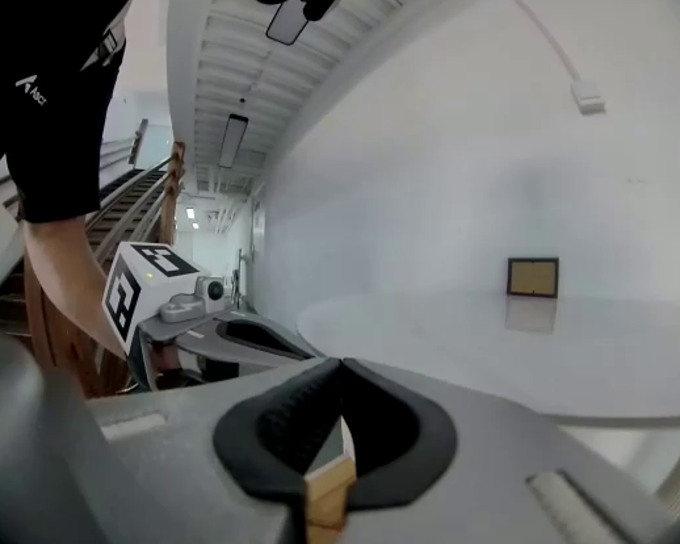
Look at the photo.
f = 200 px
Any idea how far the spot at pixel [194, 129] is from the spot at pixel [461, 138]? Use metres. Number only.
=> 3.40
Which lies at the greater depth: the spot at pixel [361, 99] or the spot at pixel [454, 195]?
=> spot at pixel [361, 99]
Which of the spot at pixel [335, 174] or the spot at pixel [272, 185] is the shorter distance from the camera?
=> spot at pixel [335, 174]
